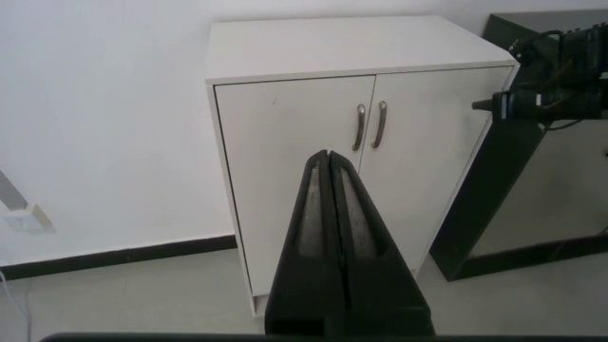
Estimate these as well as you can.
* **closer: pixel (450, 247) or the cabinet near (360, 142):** The cabinet near (360, 142)
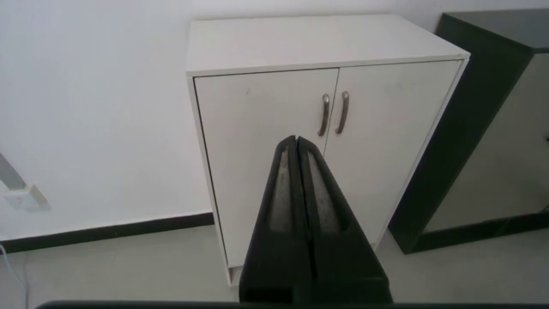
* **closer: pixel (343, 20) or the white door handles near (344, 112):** The white door handles near (344, 112)
